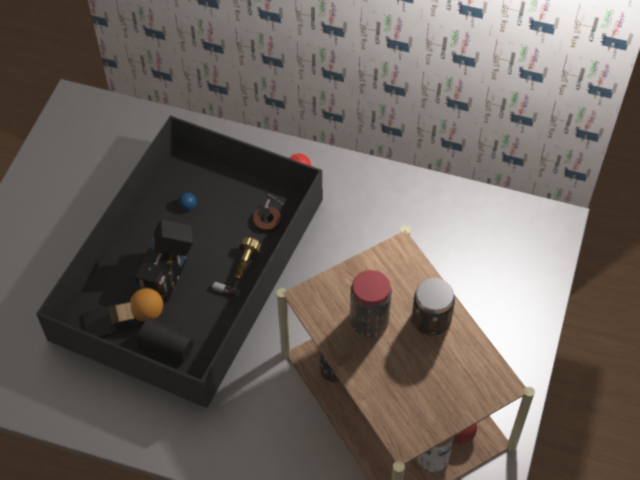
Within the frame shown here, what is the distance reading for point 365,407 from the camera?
219.8 centimetres

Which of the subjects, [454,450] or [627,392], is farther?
[627,392]

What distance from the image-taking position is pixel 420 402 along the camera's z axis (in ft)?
7.230

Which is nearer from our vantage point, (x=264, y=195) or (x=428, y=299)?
(x=428, y=299)

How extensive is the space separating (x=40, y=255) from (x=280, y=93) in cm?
82.0

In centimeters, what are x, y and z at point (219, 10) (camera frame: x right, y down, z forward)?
(-25.5, -58.2, 294.5)

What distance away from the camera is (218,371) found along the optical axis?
2.467 metres

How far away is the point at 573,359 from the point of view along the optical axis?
3.474 metres

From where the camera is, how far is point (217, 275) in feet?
8.752

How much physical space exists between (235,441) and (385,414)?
405 mm

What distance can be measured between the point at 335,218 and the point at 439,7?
1.799 ft

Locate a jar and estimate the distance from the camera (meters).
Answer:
(370, 303), 2.175 meters

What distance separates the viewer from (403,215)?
108.70 inches

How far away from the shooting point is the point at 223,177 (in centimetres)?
282.2

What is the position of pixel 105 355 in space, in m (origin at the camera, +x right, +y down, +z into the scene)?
(-0.461, 0.248, 2.497)

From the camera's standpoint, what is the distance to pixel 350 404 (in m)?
2.480

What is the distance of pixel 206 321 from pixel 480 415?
70.8cm

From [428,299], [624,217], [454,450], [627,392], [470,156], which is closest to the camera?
[428,299]
